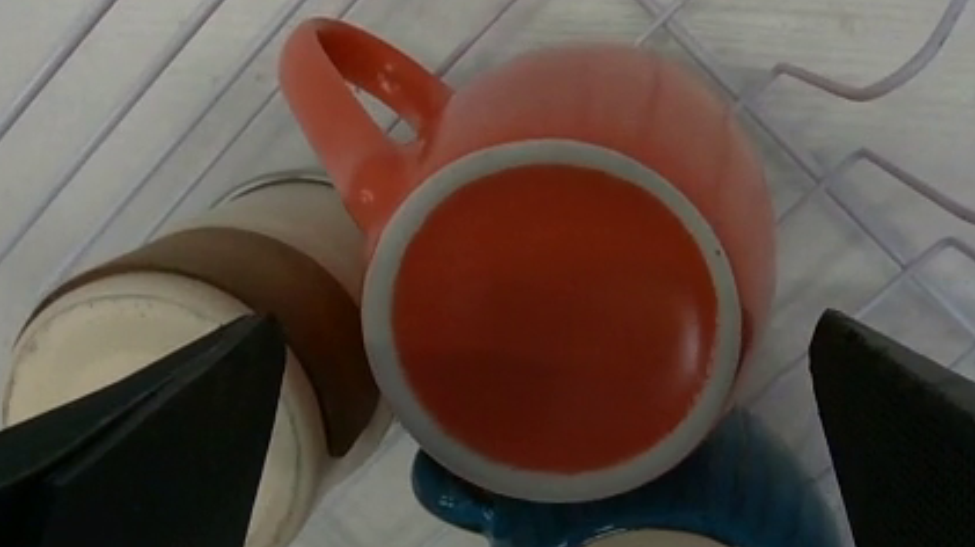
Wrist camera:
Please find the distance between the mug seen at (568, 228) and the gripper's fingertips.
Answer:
22 mm
